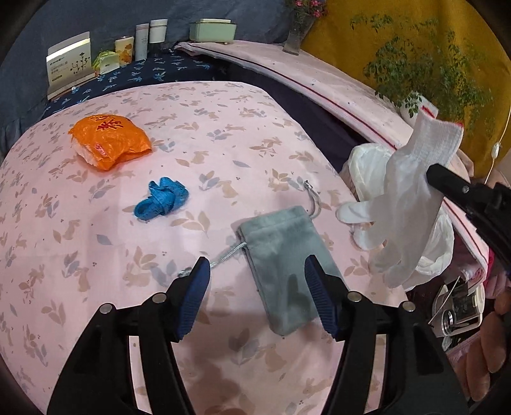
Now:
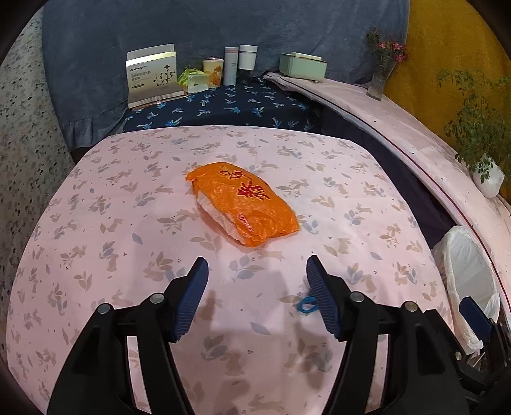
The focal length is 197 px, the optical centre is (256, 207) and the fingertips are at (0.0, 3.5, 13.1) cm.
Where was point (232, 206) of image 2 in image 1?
[92, 139]
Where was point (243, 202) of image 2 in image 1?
[100, 134]
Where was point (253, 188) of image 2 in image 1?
[112, 123]
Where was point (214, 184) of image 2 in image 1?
[82, 127]
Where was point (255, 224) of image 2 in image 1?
[109, 149]
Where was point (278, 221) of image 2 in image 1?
[125, 142]
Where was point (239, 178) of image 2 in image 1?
[104, 119]
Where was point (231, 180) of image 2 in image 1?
[96, 122]
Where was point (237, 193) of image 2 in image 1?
[96, 129]
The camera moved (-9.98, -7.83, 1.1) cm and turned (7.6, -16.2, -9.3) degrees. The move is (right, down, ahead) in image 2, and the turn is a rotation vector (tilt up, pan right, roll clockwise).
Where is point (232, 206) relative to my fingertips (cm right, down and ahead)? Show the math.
Match in image 1: (92, 139)
Lens distortion: too large to triangulate
Estimated depth ≈ 20.2 cm
Right of the camera = (x − centre x) × depth ÷ focal length = (232 − 256) × 20.2 ÷ 197 = -2.5 cm
Down from the camera = (y − centre y) × depth ÷ focal length = (206 − 207) × 20.2 ÷ 197 = -0.1 cm
From the fingertips = (right, down, depth) − fingertips = (-2.5, -0.1, 20.2) − (0.0, 3.5, 13.1) = (-2.5, -3.6, 7.1) cm
Is that point where the fingertips would close? no
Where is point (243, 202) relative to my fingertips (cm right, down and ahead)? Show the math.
Match in image 1: (100, 134)
Lens distortion: too large to triangulate
Estimated depth ≈ 20.4 cm
Right of the camera = (x − centre x) × depth ÷ focal length = (243 − 256) × 20.4 ÷ 197 = -1.3 cm
Down from the camera = (y − centre y) × depth ÷ focal length = (202 − 207) × 20.4 ÷ 197 = -0.5 cm
From the fingertips = (right, down, depth) − fingertips = (-1.3, -0.5, 20.4) − (0.0, 3.5, 13.1) = (-1.3, -4.0, 7.3) cm
Is that point where the fingertips would close? no
